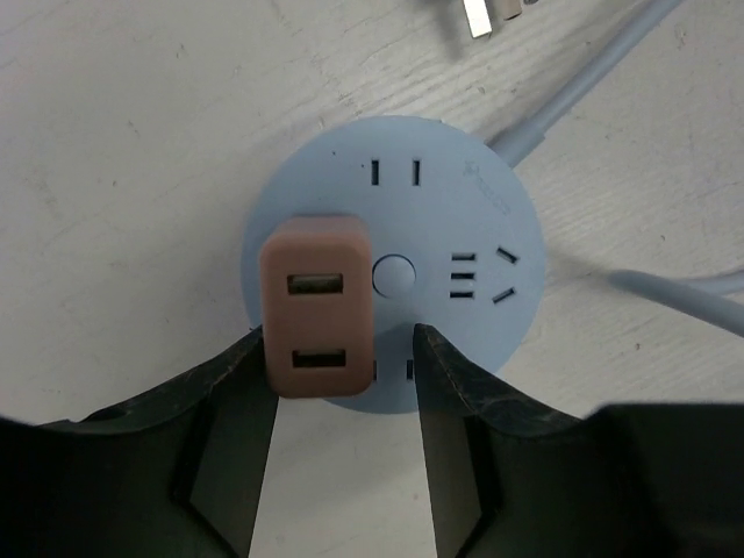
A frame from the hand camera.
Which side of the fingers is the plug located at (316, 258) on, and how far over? left: 0.005 meters
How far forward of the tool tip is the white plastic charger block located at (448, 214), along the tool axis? 0.027 meters
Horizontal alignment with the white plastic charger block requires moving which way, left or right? right
